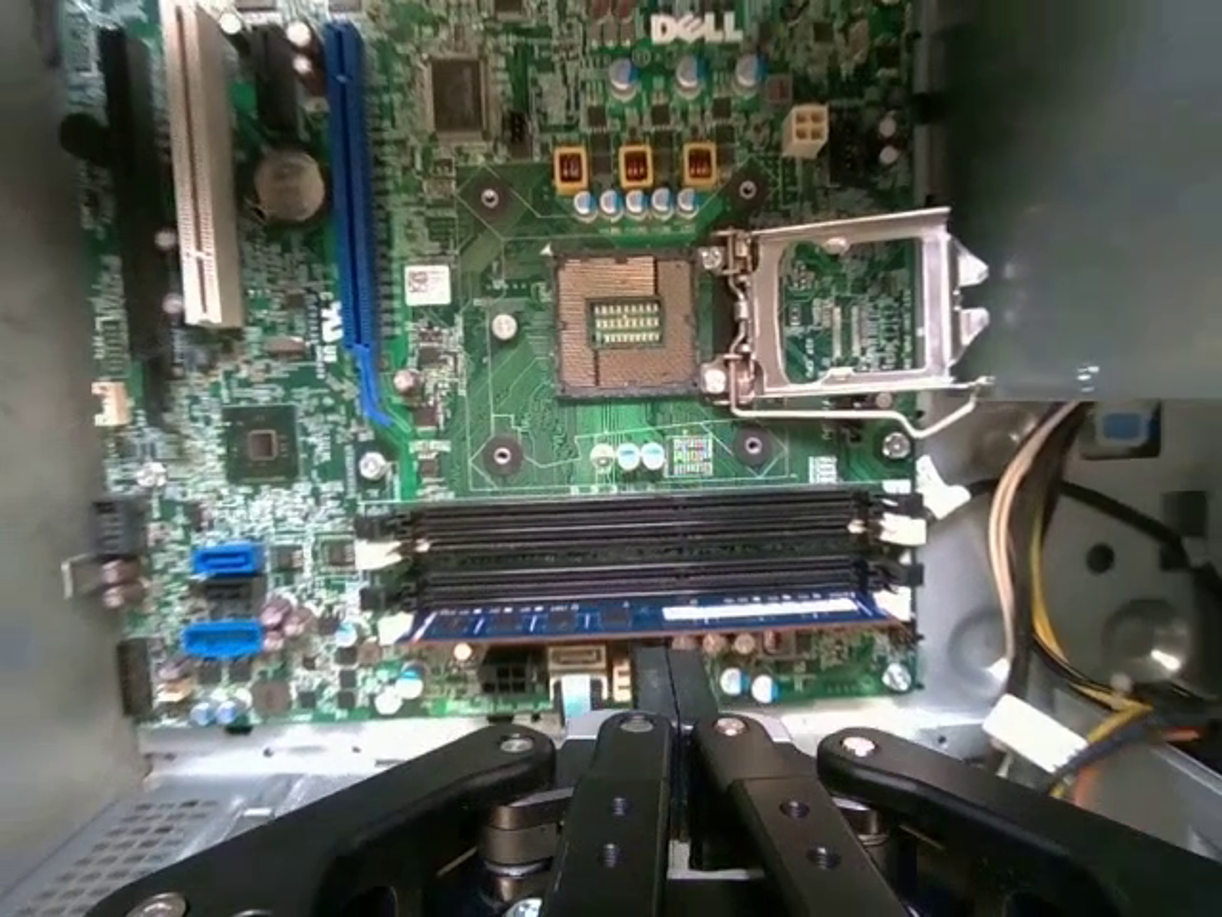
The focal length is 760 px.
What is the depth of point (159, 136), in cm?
21.3
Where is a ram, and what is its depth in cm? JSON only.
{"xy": [652, 614], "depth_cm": 21.4}
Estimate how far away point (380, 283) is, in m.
0.22
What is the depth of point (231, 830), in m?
0.21
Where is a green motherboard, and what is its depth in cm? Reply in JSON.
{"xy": [478, 249], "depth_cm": 22.1}
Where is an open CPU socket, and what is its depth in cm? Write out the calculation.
Location: (621, 321)
Edges: (626, 256), (626, 396)
Apparent size = 396 - 256 = 140 px
Real size ≈ 4.1 cm
Distance from the camera = focal length × real size / apparent size = 760 × 4.1 / 140 = 22.3 cm
